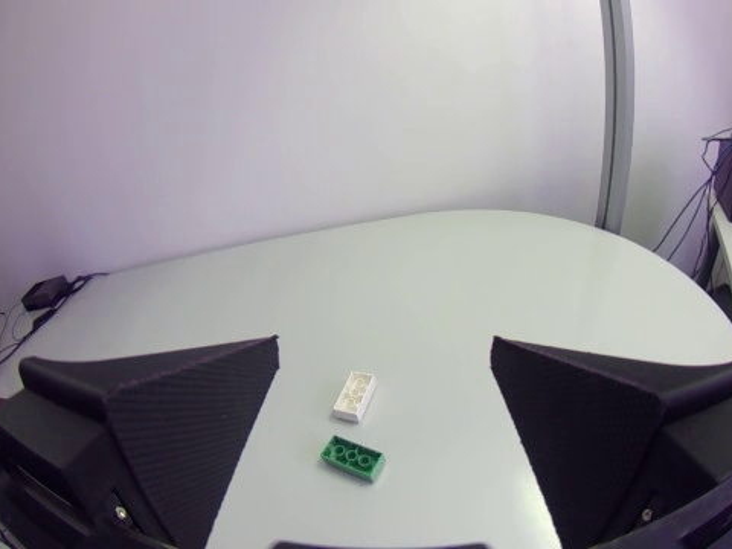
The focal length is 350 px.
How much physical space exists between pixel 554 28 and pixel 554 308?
0.69m

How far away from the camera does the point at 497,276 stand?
0.59 meters

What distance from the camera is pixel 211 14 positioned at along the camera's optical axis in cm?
56.9

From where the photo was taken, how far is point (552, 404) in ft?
0.24

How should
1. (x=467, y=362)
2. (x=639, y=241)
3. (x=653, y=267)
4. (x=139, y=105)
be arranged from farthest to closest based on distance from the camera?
1. (x=639, y=241)
2. (x=139, y=105)
3. (x=653, y=267)
4. (x=467, y=362)

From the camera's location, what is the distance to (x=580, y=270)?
1.825ft

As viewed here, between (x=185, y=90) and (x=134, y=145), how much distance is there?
0.698 feet

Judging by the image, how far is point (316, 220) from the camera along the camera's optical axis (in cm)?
88.0

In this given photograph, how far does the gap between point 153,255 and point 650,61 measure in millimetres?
1632

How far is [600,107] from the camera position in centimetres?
70.8

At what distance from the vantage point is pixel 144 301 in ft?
2.44

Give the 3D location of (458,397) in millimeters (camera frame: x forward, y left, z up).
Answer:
(403, -112, -154)

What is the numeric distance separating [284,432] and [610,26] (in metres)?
0.90

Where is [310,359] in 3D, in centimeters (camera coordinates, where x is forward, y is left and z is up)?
(50.7, 8.4, -12.7)

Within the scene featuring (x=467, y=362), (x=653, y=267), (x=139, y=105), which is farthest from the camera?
(x=139, y=105)

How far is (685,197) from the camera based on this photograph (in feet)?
2.90

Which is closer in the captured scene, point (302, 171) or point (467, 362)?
point (467, 362)

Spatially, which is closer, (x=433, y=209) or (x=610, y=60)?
(x=610, y=60)

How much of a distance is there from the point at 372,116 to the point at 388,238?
28.6cm

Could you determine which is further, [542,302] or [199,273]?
[199,273]

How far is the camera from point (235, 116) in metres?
0.72

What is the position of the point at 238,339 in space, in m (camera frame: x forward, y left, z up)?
(0.573, 0.223, -0.114)

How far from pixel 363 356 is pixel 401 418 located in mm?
124
